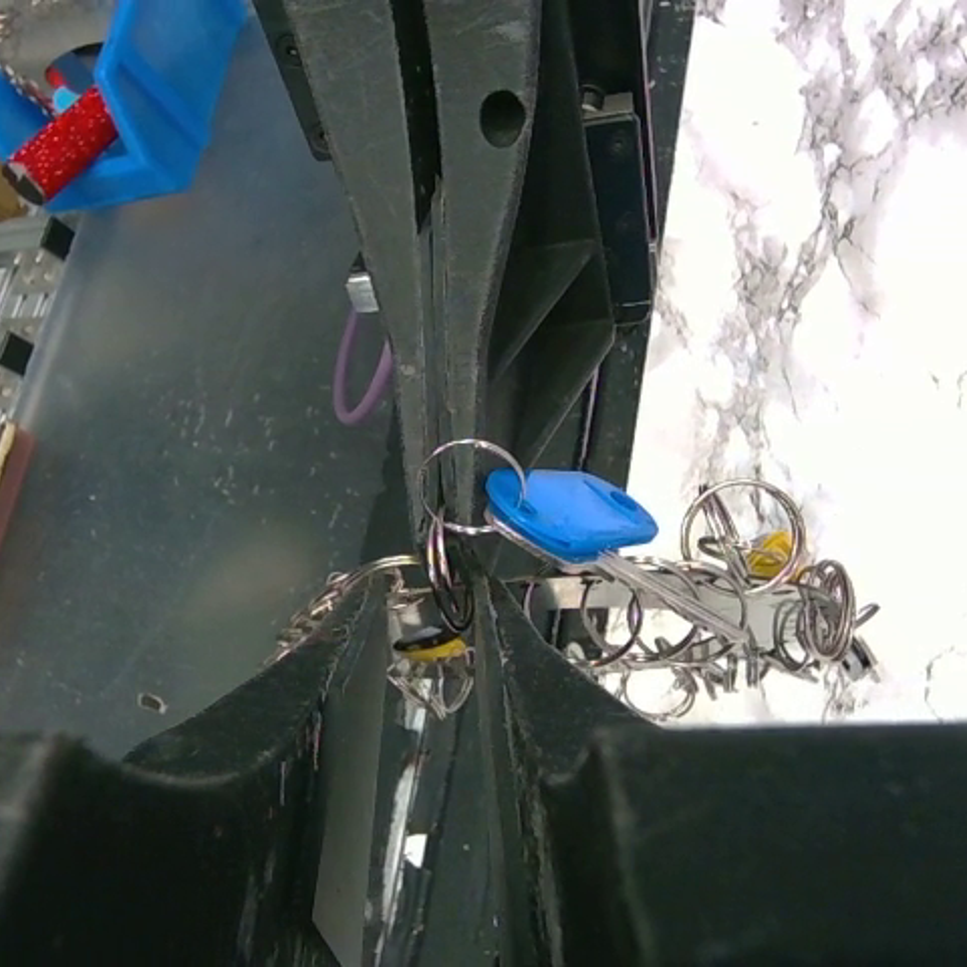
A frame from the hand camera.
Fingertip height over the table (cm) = 27.4
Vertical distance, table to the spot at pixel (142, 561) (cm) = 0.0
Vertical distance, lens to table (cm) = 40.6
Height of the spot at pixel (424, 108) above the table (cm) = 30.6
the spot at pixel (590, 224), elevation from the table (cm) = 26.9
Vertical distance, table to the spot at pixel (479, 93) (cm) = 30.9
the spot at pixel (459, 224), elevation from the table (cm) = 30.1
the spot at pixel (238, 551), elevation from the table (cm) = 0.0
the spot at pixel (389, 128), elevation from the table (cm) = 31.0
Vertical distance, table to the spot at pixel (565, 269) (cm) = 26.9
